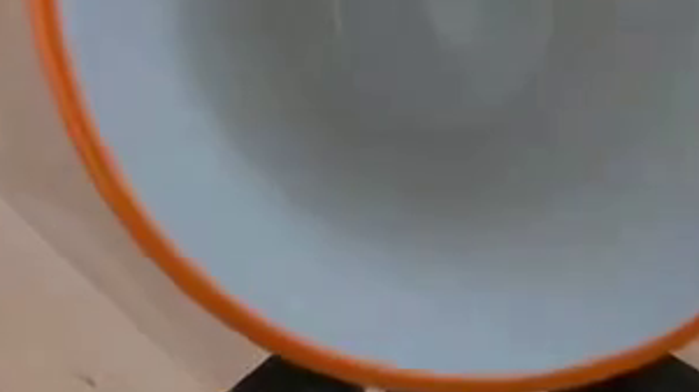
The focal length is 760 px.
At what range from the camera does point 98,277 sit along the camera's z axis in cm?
18.9

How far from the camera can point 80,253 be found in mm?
188

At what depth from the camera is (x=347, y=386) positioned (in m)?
0.08

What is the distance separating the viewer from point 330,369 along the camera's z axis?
0.226ft

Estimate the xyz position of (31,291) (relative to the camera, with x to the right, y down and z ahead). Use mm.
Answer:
(-78, 23, 190)

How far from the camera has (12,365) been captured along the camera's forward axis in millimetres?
195

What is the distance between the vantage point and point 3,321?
0.19 m

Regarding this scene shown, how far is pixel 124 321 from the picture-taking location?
0.628ft

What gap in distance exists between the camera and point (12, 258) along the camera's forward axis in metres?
0.19

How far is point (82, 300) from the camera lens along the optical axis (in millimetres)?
191
